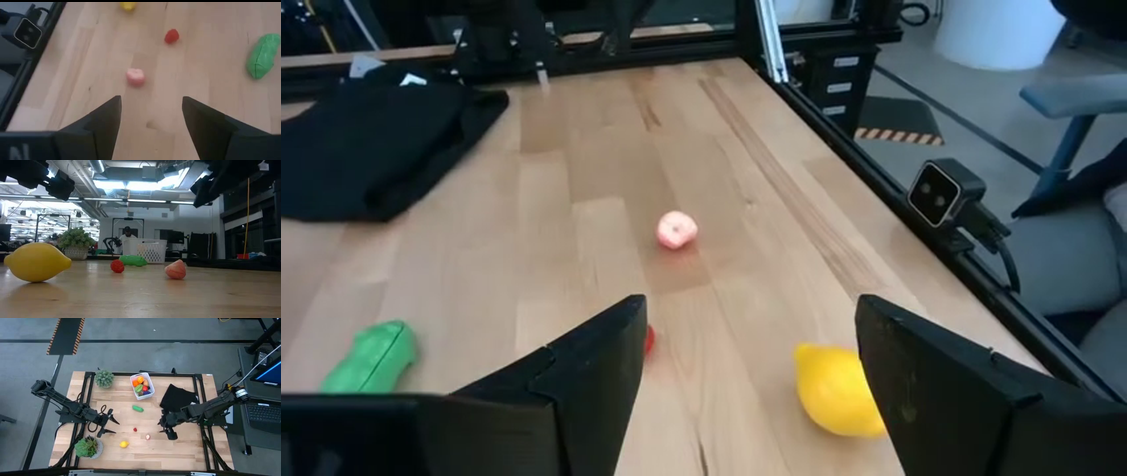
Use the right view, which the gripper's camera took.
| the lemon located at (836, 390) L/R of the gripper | right |
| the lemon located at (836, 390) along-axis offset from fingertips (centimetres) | 8.8 |
